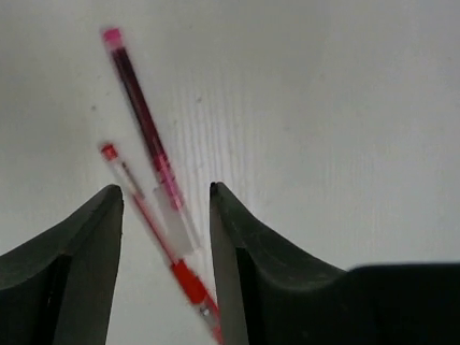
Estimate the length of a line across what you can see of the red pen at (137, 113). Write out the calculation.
True size ≈ 13.9 cm
Endpoints: (106, 29), (188, 246)
Size in pixels = √((188 − 106)² + (246 − 29)²) = 232 px
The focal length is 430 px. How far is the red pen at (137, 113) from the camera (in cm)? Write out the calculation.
Distance from the camera = focal length × true size / size in pixels = 430 × 13.9 / 232 = 25.8 cm
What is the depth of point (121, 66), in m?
0.243
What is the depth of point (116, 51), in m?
0.242
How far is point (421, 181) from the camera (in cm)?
30.1
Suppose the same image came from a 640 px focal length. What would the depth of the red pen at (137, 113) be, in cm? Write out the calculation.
Distance from the camera = focal length × true size / size in pixels = 640 × 13.9 / 232 = 38.3 cm
